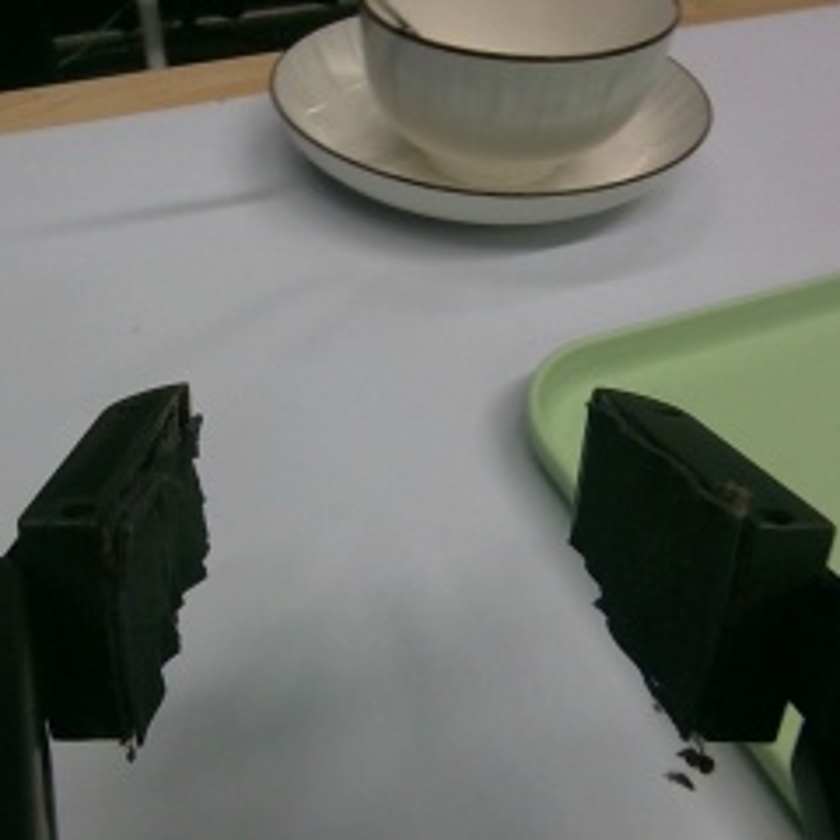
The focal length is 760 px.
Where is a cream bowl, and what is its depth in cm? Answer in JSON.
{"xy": [512, 78], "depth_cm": 24.5}
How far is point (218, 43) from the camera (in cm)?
193.8
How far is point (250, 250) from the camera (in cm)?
29.3
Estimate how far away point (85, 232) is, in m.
0.300
